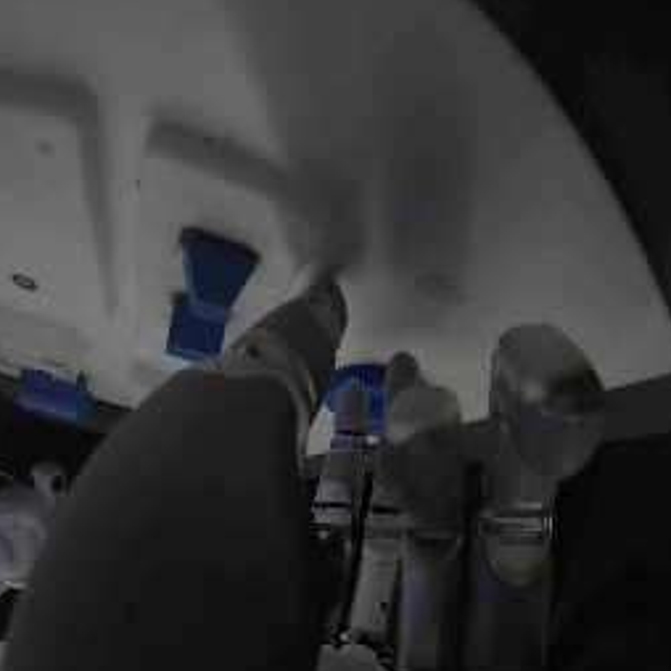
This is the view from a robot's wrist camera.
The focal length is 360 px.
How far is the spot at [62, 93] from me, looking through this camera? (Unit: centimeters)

~7 cm

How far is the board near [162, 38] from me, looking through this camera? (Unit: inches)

~3 in

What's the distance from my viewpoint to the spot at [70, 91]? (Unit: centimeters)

~7 cm

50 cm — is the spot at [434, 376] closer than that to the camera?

yes

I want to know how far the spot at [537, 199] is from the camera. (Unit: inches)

~4 in

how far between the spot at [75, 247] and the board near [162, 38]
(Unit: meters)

~0.09 m

